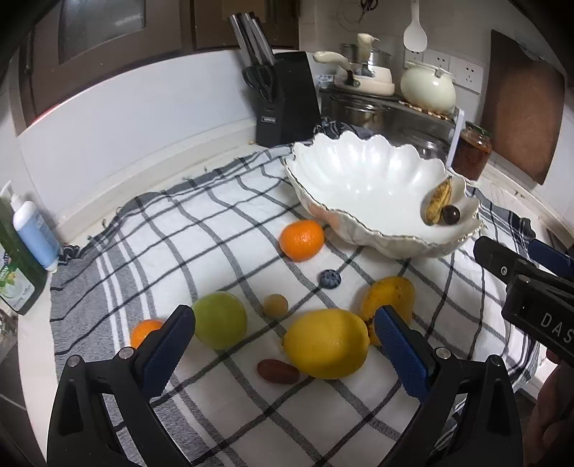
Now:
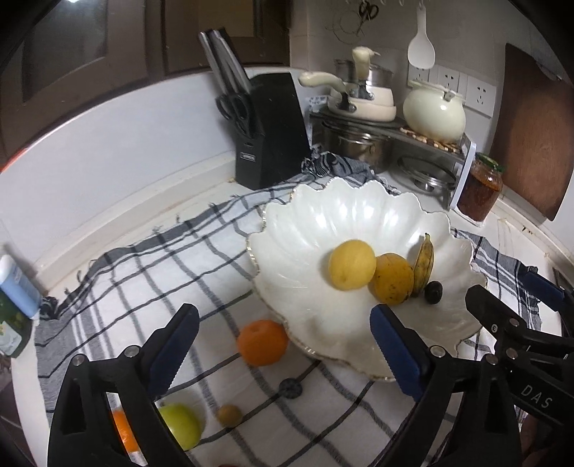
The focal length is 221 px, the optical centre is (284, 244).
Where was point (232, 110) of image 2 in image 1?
[257, 79]
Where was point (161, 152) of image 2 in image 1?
[191, 113]
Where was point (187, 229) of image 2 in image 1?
[217, 175]
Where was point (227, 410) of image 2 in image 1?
[274, 298]
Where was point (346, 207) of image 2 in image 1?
[357, 153]
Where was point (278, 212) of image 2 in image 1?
[304, 152]
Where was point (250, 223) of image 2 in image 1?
[275, 168]
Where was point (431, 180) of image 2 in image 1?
[428, 143]
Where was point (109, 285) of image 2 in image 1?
[140, 221]
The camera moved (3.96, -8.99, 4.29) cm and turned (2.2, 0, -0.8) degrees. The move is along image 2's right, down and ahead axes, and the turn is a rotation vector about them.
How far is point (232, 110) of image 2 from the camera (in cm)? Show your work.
In image 1: (257, 79)
Lens distortion: too large to triangulate
Estimated depth ≈ 32.9 cm
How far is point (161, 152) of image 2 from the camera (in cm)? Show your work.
In image 1: (191, 113)
Lens distortion: too large to triangulate
Estimated depth ≈ 34.6 cm
